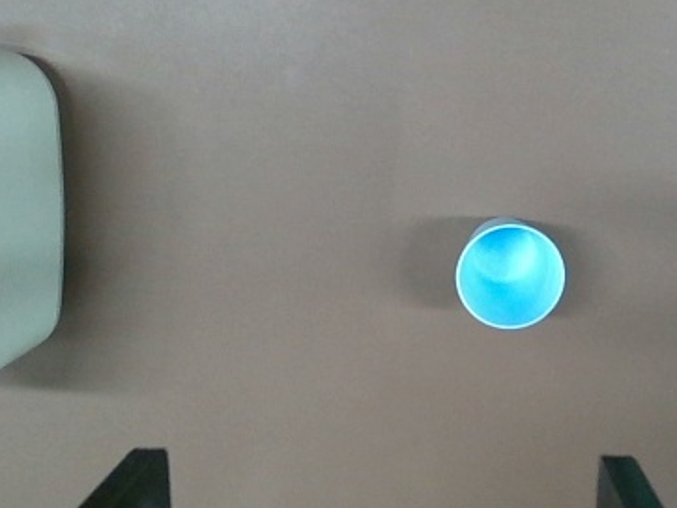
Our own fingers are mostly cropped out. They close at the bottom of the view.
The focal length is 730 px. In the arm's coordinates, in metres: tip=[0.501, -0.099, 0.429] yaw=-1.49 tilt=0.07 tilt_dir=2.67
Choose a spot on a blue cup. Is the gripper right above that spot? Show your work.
Blue cup: at (509, 268)
Going straight down, the gripper lands at: (439, 216)
Offset right in the picture ≈ 0.056 m
Offset up in the picture ≈ -0.042 m
Picture right, in the arm's axes = (cos(yaw), sin(yaw)) = (cos(-1.49), sin(-1.49)) = (0.081, -0.997)
Picture up, in the arm's axes = (-sin(yaw), cos(yaw)) = (0.997, 0.081)
Move = offset right × picture right + offset up × picture up = 0.056 × (0.081, -0.997) + (-0.042) × (0.997, 0.081) = (-0.037, -0.059) m
Target = tip + move = (0.501, -0.099) + (-0.037, -0.059) = (0.464, -0.158) m
Distance to move = √((-0.037)² + (-0.059)²) = 0.070 m
Lined up (within 0.02 m)? 0.070 ≥ 0.02, so no
